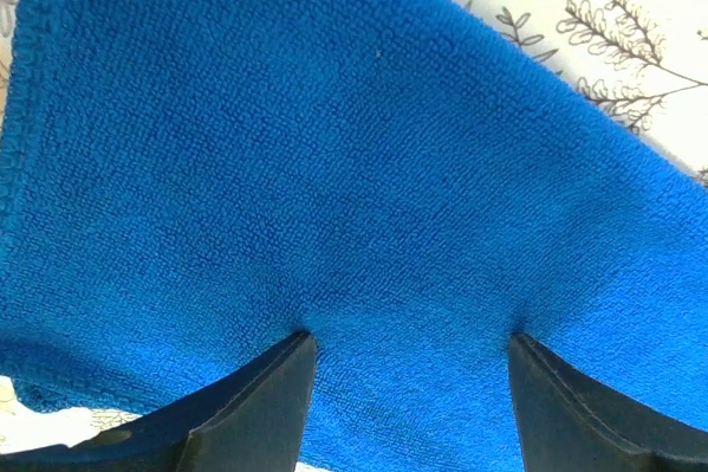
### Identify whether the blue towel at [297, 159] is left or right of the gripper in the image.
For the blue towel, it's left.

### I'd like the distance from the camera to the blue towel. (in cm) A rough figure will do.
12cm, roughly.

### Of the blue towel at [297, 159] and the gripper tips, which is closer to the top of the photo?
The blue towel at [297, 159] is closer to the top edge than the gripper tips.

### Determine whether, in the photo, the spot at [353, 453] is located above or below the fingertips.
The spot at [353, 453] appears below the fingertips in the photo.

